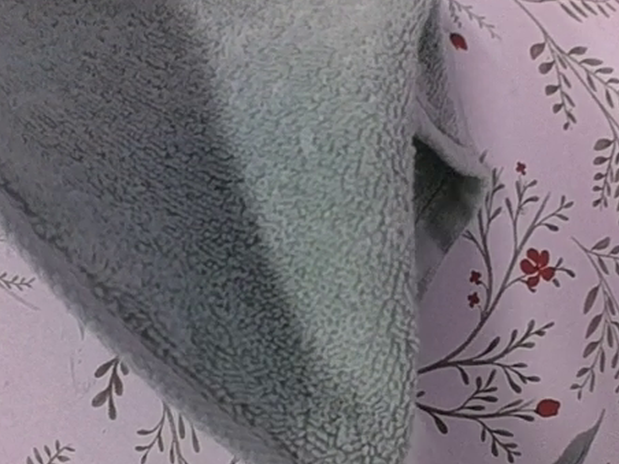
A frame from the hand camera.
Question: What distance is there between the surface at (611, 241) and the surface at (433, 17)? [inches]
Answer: 3.9 inches.

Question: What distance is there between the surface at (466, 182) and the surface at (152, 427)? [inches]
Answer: 4.6 inches.

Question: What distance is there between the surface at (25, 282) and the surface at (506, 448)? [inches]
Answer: 6.1 inches.

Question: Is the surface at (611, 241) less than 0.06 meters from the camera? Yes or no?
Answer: No.

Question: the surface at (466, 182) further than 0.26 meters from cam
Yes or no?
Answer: No.

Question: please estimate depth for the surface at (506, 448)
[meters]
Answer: 0.129 meters.

